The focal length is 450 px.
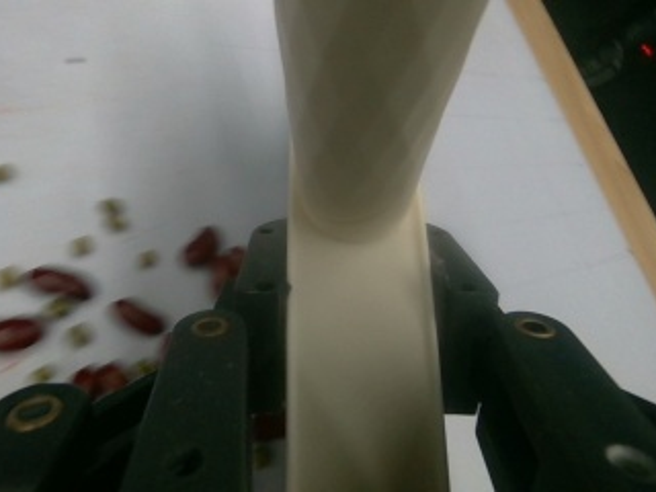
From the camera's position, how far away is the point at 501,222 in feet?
0.705

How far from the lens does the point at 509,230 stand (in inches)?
8.48

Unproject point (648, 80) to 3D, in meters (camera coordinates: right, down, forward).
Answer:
(1.029, -0.530, 1.463)

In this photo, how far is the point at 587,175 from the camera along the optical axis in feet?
0.890

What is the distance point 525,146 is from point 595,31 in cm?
141.5

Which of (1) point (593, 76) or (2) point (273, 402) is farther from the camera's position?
(1) point (593, 76)

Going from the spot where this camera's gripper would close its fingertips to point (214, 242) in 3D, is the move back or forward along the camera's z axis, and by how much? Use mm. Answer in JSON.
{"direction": "forward", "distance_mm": 27}

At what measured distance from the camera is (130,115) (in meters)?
0.142

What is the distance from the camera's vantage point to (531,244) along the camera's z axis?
0.220 meters

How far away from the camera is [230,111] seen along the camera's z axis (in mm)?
162

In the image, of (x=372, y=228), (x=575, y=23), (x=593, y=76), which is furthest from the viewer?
(x=593, y=76)

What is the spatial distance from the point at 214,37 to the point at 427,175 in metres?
0.106

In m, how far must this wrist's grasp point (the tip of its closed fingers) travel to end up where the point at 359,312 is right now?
0.029

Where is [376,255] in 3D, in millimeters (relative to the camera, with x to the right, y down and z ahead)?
(10, 2, 90)

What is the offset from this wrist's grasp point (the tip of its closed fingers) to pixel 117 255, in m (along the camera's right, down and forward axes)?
(-0.064, -0.006, 0.012)

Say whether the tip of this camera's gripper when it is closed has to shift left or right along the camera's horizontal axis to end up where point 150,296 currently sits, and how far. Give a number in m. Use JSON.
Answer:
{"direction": "left", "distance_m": 0.055}

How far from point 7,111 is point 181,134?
5.0cm

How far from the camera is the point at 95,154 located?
132 millimetres

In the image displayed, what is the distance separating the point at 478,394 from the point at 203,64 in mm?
146

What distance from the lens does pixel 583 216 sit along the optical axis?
0.252 m

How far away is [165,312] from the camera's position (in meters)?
0.125

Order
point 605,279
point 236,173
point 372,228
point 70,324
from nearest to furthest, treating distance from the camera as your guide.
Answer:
point 372,228 < point 70,324 < point 236,173 < point 605,279

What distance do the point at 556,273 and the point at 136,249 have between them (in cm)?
19.3

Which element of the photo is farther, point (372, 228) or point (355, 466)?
point (372, 228)

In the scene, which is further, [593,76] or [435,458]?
[593,76]

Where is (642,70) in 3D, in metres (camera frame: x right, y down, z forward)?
(1.022, -0.571, 1.482)

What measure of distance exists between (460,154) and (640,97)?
1.633 m
